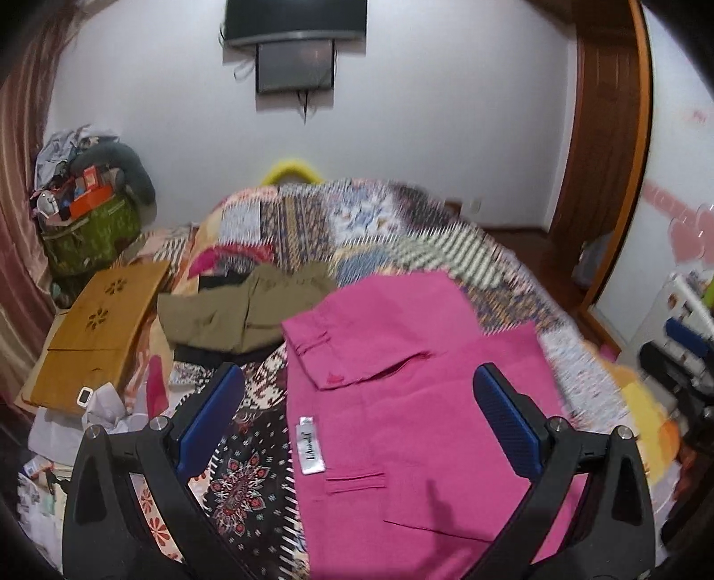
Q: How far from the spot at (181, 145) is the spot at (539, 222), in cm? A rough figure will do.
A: 279 cm.
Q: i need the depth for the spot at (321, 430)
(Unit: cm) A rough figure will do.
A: 22 cm.
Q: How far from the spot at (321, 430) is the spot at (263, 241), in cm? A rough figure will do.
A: 55 cm.
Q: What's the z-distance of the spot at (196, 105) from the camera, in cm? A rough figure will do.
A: 103 cm.
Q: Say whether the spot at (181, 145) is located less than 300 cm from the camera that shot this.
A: Yes.
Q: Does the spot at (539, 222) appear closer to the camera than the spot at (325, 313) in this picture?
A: No.
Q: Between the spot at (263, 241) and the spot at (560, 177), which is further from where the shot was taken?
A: The spot at (560, 177).
